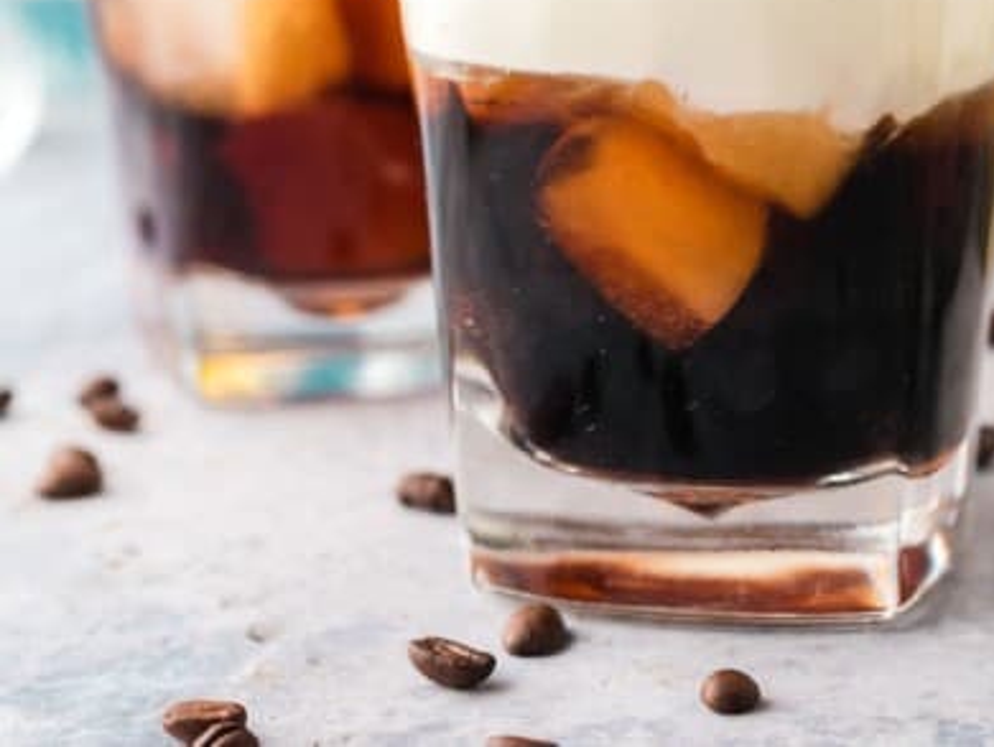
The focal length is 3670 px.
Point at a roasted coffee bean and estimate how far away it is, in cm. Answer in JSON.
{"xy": [449, 661], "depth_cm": 45.8}
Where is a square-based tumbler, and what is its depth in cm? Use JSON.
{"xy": [714, 195], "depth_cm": 45.4}
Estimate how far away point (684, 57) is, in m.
0.447
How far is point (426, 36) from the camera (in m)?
0.466
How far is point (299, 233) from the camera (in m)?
0.550
